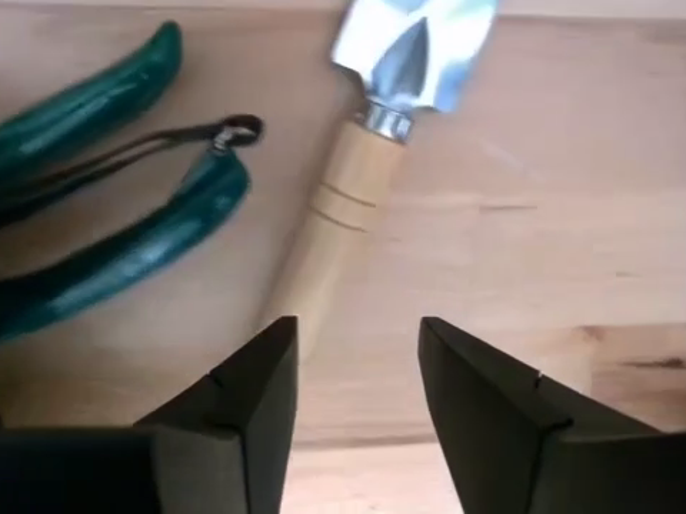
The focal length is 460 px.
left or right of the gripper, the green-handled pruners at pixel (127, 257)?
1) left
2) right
1
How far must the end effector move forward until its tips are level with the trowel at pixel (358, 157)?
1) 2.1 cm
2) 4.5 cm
1
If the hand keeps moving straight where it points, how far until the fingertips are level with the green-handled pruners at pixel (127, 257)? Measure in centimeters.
0.6 cm.
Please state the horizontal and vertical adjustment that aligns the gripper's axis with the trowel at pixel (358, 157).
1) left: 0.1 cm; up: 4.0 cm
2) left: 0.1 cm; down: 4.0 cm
1
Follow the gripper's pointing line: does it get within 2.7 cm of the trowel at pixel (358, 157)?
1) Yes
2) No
2
